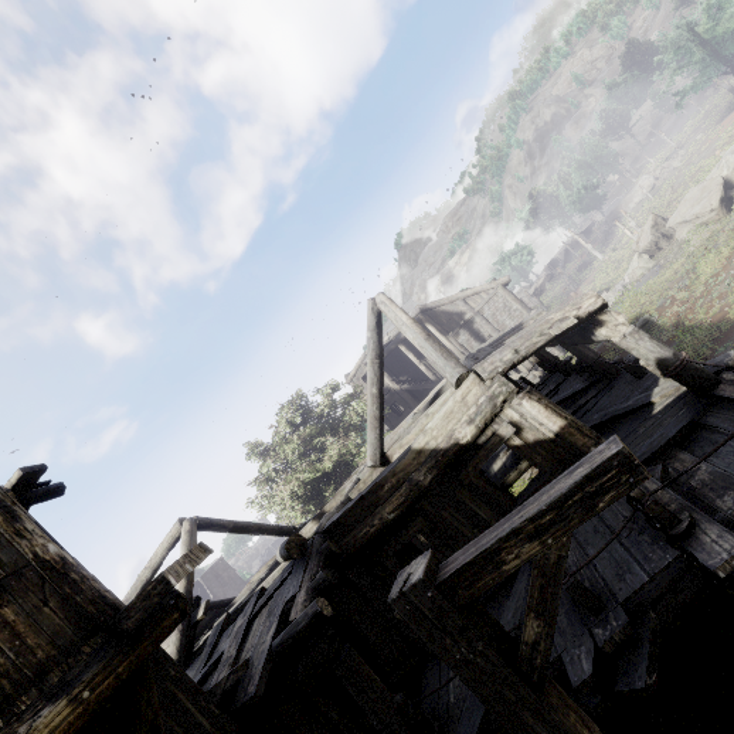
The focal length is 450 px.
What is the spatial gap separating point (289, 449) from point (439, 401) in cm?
1591

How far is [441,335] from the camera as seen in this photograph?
99.2 feet

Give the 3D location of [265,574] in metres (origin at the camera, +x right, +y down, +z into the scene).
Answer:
(-3.27, 6.70, 14.31)

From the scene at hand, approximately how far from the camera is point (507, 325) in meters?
31.3

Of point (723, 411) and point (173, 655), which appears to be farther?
point (173, 655)

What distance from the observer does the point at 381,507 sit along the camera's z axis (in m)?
8.72

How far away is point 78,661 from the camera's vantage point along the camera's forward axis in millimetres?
2647

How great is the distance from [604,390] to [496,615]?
275 inches

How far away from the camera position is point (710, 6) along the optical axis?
40704 mm

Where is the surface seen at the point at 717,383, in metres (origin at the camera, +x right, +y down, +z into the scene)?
(5.81, 0.28, 7.59)

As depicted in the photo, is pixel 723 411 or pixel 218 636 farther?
pixel 218 636

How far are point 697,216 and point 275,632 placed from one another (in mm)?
26116

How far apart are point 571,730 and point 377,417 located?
30.0 feet

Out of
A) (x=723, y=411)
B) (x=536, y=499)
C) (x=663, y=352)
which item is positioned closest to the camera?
(x=536, y=499)

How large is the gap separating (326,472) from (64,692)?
22685 mm

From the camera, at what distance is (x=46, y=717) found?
7.61ft

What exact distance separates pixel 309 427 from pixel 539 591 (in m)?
24.7

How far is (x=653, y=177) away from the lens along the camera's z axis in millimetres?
56716

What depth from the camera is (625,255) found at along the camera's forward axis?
39.0 metres

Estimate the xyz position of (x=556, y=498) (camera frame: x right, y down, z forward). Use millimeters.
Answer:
(944, 659, 2258)

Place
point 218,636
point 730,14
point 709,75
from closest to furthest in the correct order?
point 218,636, point 730,14, point 709,75

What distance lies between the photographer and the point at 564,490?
224cm

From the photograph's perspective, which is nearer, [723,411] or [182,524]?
[723,411]
